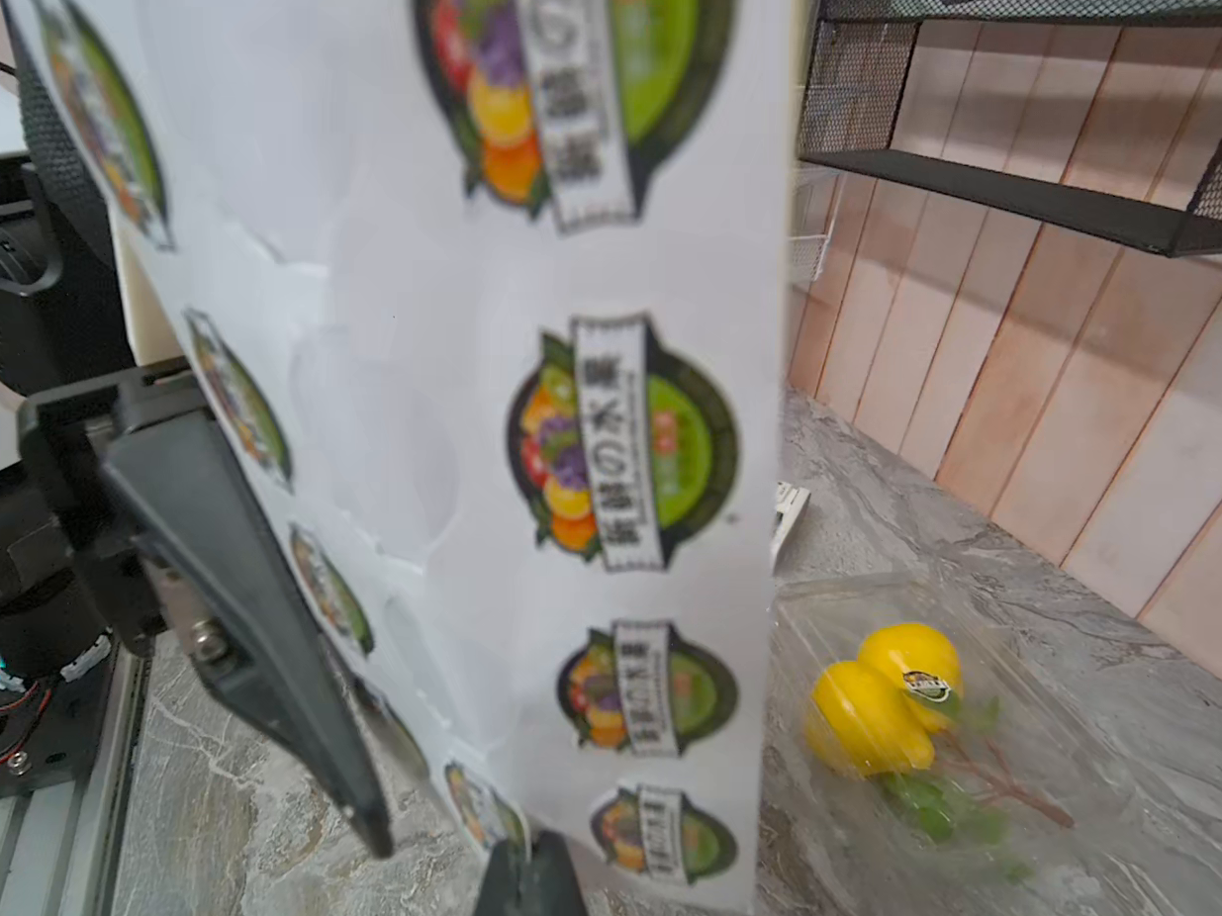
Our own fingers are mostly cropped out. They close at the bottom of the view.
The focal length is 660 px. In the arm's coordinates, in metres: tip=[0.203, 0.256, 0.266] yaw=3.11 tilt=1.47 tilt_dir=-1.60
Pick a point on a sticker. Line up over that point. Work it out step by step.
Sticker: pixel (574, 13)
Going straight down, the gripper lands at: (537, 875)
Error right in the image ≈ 0.001 m
Error up in the image ≈ 0.004 m
Image right, in the arm's axes = (cos(yaw), sin(yaw)) = (cos(3.11), sin(3.11)) = (-1.000, 0.032)
Image up, in the arm's axes = (-sin(yaw), cos(yaw)) = (-0.032, -1.000)
Move = error right × image right + error up × image up = 0.001 × (-1.000, 0.032) + 0.004 × (-0.032, -1.000) = (-0.001, -0.004) m
Target = tip + move = (0.203, 0.256) + (-0.001, -0.004) = (0.202, 0.252) m
Length of the move = √((-0.001)² + (-0.004)²) = 0.004 m
Lined up before moving (within 0.02 m)? 0.004 < 0.02, so yes
